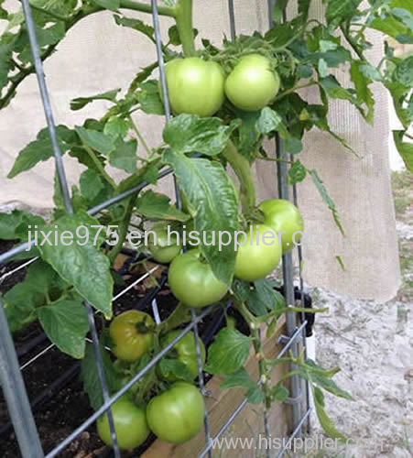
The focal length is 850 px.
teleop here, will the green tomato at <194, 86> fit between the pads at 1.2 inches open? True or false?
=> false
